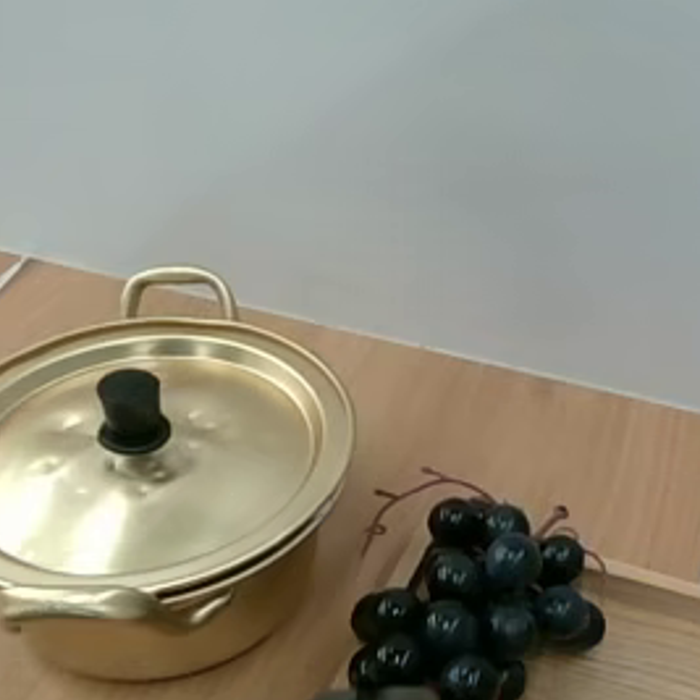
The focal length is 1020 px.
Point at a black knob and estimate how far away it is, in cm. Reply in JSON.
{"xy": [135, 426], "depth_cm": 39.0}
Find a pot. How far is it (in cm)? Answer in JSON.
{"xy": [129, 483], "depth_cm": 38.3}
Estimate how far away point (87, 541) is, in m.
0.364
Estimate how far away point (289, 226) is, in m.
0.566
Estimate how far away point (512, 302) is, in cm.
55.4
